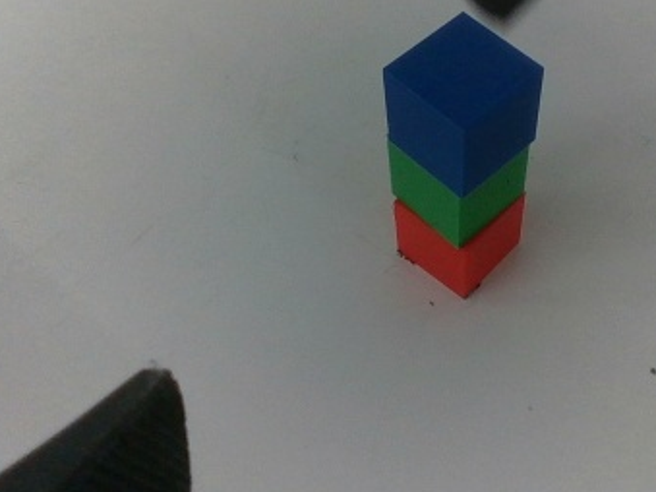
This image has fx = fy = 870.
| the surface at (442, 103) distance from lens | 356 mm. |
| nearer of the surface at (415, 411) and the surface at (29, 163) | The surface at (415, 411). |
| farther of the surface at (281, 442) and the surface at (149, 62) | The surface at (149, 62). |
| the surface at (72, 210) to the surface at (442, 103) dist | 264 mm. |
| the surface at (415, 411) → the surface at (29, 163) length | 282 mm. |
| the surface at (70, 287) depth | 502 mm. |
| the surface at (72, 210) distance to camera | 530 mm. |
